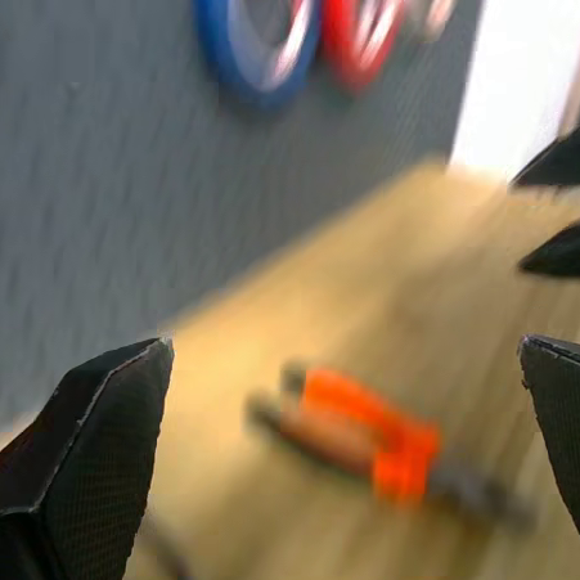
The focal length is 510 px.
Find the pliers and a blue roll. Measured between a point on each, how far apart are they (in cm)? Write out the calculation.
Pliers: at (328, 414), depth ≈ 31.6 cm
Blue roll: at (265, 73), depth ≈ 35.3 cm
Difference across the image ≈ 23.4 cm
Depth difference = 35.3 - 31.6 = 3.7 cm
Distance = sqrt(difference across the image^2 + depth difference^2) = sqrt(23.4^2 + 3.7^2) = 23.7 cm
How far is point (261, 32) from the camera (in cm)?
33.3
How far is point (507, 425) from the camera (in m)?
0.314
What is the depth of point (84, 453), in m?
0.066
